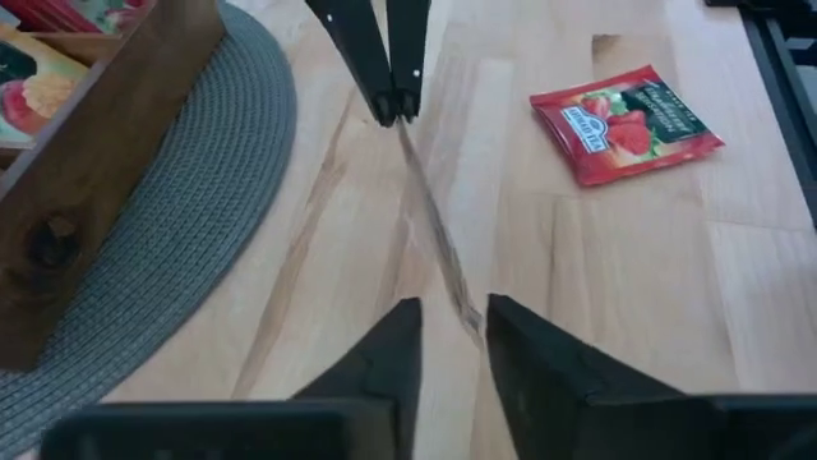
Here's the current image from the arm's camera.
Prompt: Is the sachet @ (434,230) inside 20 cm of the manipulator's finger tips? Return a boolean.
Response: True

